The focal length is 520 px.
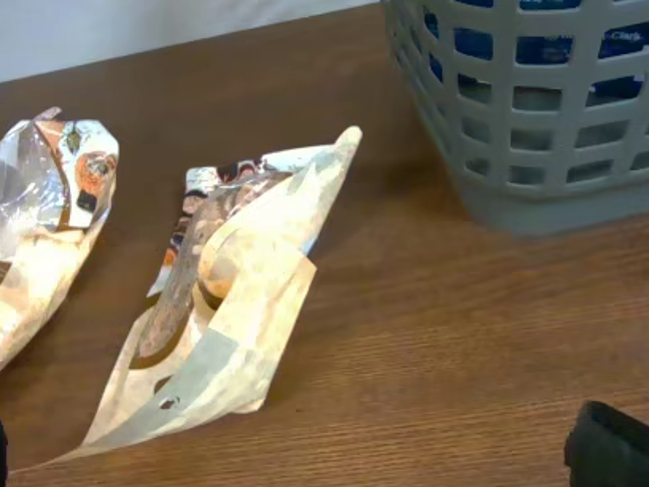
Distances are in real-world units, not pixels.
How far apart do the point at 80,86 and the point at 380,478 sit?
511 millimetres

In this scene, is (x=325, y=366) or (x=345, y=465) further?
(x=325, y=366)

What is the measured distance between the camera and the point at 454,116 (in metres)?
0.252

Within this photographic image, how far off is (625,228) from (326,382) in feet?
0.608

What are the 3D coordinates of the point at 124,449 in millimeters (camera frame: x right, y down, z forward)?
(-96, 99, 242)

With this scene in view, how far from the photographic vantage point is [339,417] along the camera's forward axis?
23.7cm

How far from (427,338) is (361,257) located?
6.7 centimetres

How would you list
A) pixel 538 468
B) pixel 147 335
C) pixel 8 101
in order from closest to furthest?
pixel 538 468
pixel 147 335
pixel 8 101

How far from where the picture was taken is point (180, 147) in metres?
0.426

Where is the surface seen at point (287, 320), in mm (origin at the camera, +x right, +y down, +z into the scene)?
(-16, 33, 222)

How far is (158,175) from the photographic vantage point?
401mm

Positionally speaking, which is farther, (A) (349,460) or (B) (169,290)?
(B) (169,290)

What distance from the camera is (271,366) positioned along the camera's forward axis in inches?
8.74

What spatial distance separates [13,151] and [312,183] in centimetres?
18.0

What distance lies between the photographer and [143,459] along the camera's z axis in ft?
0.778

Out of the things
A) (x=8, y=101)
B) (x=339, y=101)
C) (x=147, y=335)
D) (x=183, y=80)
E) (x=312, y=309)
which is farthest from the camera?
(x=8, y=101)

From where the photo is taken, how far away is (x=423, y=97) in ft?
1.049

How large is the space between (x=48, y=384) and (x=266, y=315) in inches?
5.98

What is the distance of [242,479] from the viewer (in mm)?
223

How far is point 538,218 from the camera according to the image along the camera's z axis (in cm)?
28.6

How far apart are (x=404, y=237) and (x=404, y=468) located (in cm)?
13.6

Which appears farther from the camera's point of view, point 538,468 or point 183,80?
point 183,80

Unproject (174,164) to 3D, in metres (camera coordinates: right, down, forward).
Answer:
(-0.120, -0.062, 0.408)
